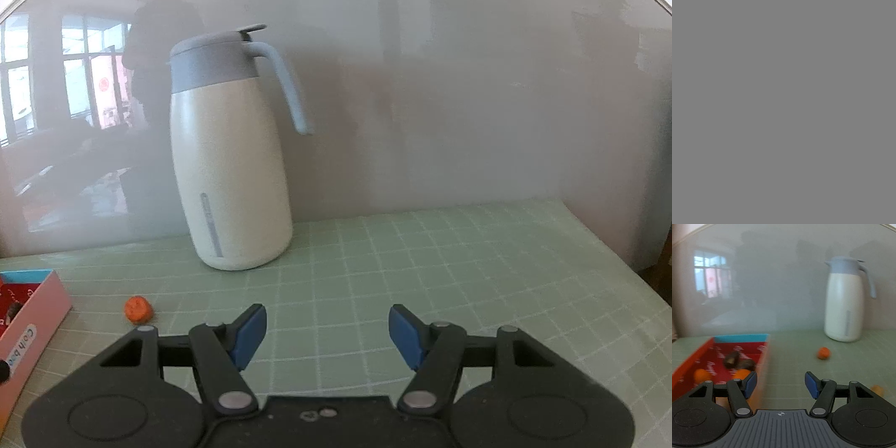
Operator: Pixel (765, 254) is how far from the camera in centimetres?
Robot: 40.8
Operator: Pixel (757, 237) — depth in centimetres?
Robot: 37.9
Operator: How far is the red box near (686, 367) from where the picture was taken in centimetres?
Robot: 20.7
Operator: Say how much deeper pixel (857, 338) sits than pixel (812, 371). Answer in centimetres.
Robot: 10.8
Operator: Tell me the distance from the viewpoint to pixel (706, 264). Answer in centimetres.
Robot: 42.2
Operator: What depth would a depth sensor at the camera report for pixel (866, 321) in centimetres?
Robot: 46.7
